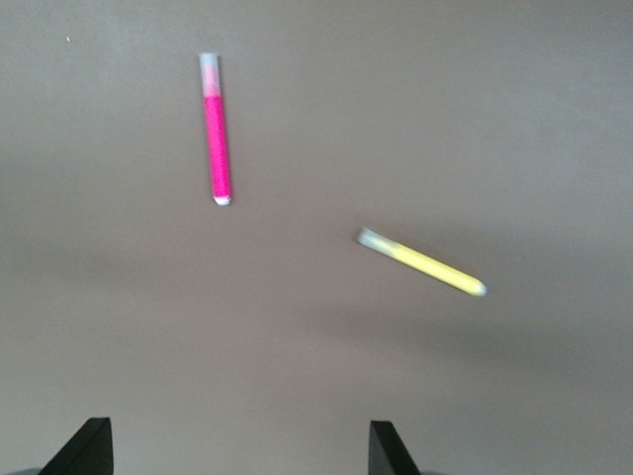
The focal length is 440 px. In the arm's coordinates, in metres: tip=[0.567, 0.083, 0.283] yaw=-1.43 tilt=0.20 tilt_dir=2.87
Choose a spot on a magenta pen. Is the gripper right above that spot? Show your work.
Magenta pen: at (208, 61)
Going straight down, the gripper lands at: (284, 248)
Gap right in the image: about -0.067 m
Gap up in the image: about 0.170 m
Image right, in the arm's axes = (cos(yaw), sin(yaw)) = (cos(-1.43), sin(-1.43)) = (0.140, -0.990)
Image up, in the arm's axes = (-sin(yaw), cos(yaw)) = (0.990, 0.140)
Move = gap right * image right + gap up * image up = -0.067 * (0.140, -0.990) + 0.170 * (0.990, 0.140) = (0.159, 0.090) m
Target = tip + move = (0.567, 0.083) + (0.159, 0.090) = (0.726, 0.173) m
Length of the move = sqrt(0.159^2 + 0.090^2) = 0.183 m
Lined up (within 0.02 m)? 0.183 >= 0.02, so no
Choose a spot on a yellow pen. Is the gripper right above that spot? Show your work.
Yellow pen: at (370, 239)
Going straight down, the gripper lands at: (284, 248)
Gap right in the image: about 0.084 m
Gap up in the image: about 0.009 m
Image right, in the arm's axes = (cos(yaw), sin(yaw)) = (cos(-1.43), sin(-1.43)) = (0.140, -0.990)
Image up, in the arm's axes = (-sin(yaw), cos(yaw)) = (0.990, 0.140)
Move = gap right * image right + gap up * image up = 0.084 * (0.140, -0.990) + 0.009 * (0.990, 0.140) = (0.021, -0.082) m
Target = tip + move = (0.567, 0.083) + (0.021, -0.082) = (0.588, 0.001) m
Length of the move = sqrt(0.021^2 + (-0.082)^2) = 0.085 m
Lined up (within 0.02 m)? 0.085 >= 0.02, so no
